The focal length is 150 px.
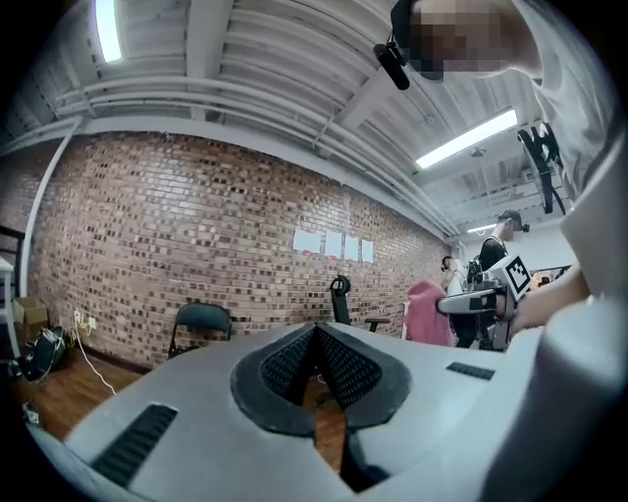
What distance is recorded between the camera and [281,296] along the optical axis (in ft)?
4.355

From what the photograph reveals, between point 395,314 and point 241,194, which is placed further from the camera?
point 395,314

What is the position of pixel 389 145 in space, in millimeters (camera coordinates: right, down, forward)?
(1089, -1506, 1733)

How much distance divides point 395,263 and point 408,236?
734 mm

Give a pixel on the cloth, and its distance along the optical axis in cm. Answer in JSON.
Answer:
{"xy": [426, 312], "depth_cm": 20.1}

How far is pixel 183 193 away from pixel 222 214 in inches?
16.50

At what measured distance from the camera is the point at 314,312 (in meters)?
1.458

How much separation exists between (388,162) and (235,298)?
7.451 feet

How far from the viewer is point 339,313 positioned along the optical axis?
1.023m

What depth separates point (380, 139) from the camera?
65.76 inches

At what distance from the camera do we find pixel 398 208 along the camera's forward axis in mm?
2472

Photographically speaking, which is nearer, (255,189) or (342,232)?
(255,189)

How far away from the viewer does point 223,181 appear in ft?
3.945

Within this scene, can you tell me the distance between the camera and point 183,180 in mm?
1026

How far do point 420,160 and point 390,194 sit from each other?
3.737ft

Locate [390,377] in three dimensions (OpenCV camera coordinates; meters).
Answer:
(0.034, 0.057, 0.049)

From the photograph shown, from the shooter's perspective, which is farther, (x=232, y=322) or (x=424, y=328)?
(x=232, y=322)

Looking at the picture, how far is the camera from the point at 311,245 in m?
1.547
